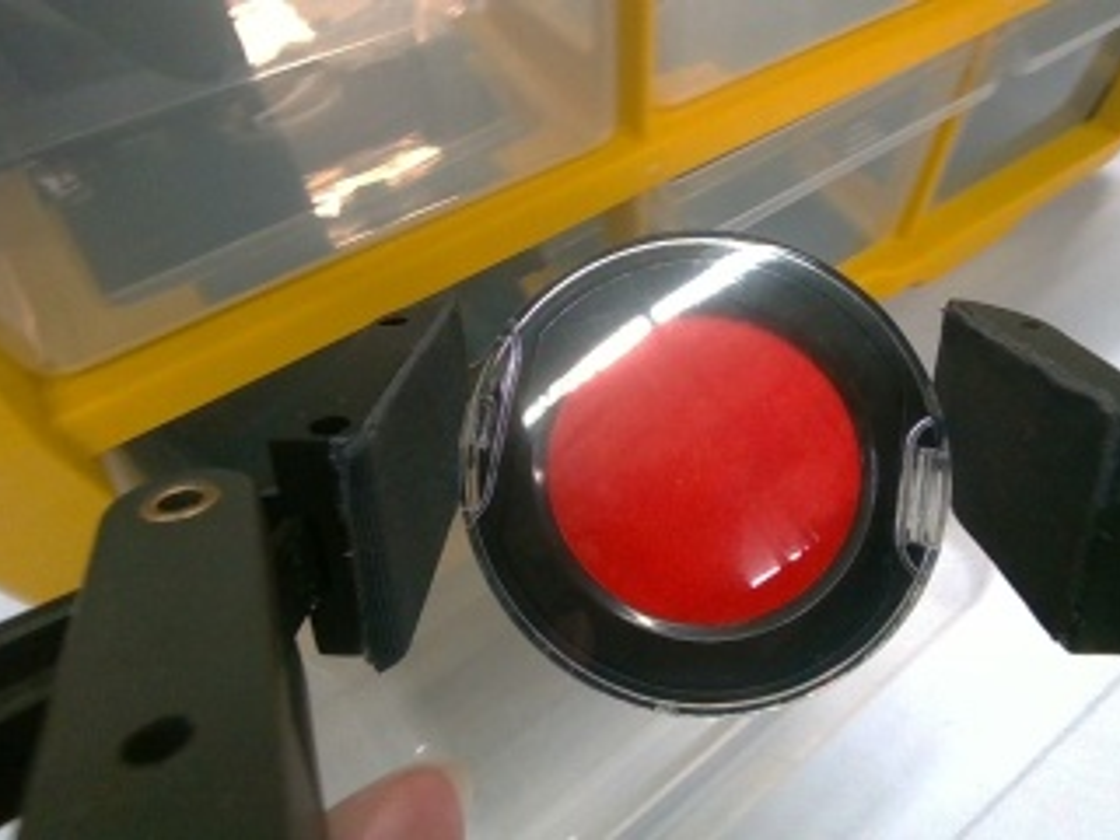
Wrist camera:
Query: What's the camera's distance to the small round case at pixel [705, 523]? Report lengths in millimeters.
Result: 87mm
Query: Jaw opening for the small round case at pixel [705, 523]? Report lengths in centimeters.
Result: 5.5cm
